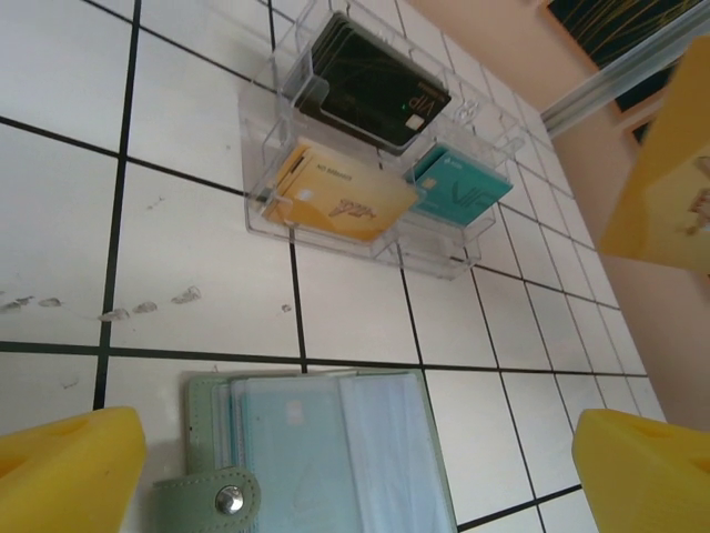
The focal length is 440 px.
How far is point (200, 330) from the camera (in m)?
0.210
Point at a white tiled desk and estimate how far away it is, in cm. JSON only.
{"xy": [68, 222], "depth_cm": 19.0}
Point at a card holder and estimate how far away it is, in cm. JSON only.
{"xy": [301, 439], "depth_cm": 21.1}
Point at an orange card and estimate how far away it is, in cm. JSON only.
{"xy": [343, 199], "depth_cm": 26.6}
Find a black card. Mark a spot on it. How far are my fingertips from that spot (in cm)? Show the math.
Where the fingertips would meet: pixel (359, 429), depth ≈ 9.4 cm
Black card: pixel (366, 78), depth ≈ 24.5 cm
Ahead = object depth - fingertip depth = 24.5 - 9.4 = 15.1 cm
Right of the fingertips ≈ 0.6 cm
Down from the fingertips ≈ -14.1 cm
Straight-line distance = √(ahead² + right² + down²) = √(15.1² + 0.6² + (-14.1)²) = 20.7 cm
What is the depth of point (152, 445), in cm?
17.7
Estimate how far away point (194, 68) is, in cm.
27.9
